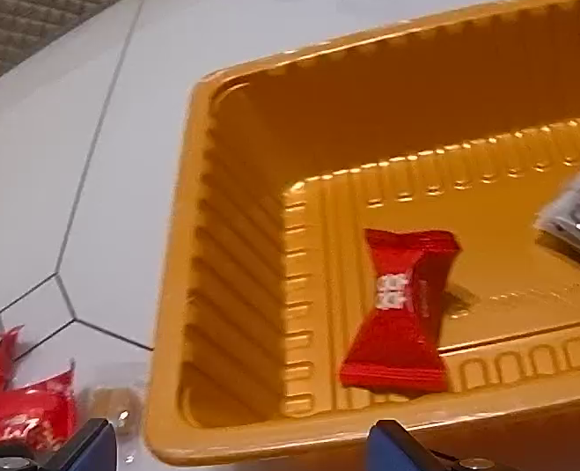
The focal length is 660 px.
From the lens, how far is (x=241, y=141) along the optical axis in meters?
0.34

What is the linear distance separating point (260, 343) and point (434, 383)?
0.08 metres

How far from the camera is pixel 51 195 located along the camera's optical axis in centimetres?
43.9

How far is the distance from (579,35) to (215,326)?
0.23 m

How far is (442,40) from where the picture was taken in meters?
0.32

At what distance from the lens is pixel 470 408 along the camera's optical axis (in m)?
0.18

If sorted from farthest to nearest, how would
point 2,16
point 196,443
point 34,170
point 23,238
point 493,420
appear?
point 2,16
point 34,170
point 23,238
point 196,443
point 493,420

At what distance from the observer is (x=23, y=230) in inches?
16.70

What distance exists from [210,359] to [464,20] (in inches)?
8.00

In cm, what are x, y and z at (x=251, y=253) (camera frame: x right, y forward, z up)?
(-1.8, 30.1, -0.8)

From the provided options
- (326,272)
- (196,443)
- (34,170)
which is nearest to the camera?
(196,443)

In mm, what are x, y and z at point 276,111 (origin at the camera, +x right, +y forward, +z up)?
(-7, 343, 65)

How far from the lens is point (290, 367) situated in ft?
0.94

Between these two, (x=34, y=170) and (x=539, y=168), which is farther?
(x=34, y=170)

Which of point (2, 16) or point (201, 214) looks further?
point (2, 16)

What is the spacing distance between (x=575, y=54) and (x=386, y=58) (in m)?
0.10

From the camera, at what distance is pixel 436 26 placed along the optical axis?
0.31m

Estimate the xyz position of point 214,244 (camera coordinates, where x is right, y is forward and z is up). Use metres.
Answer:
(-0.031, 0.274, -0.004)

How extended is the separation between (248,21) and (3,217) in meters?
0.25

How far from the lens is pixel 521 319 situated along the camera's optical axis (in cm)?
26.6

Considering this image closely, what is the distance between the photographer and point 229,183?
307 mm

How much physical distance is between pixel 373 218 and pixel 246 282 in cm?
8.0

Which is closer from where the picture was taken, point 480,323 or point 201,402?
point 201,402
